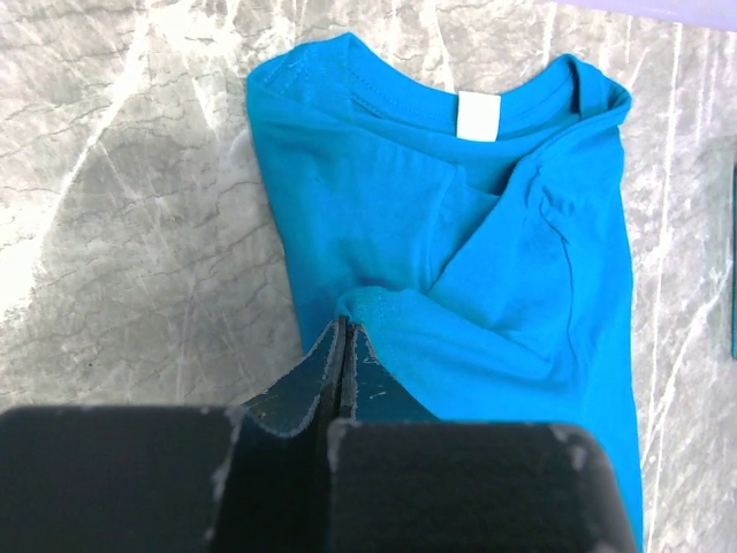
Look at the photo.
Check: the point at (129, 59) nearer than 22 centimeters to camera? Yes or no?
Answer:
yes
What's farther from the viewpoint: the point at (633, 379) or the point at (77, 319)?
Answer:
point at (633, 379)
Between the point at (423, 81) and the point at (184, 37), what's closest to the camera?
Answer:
point at (184, 37)
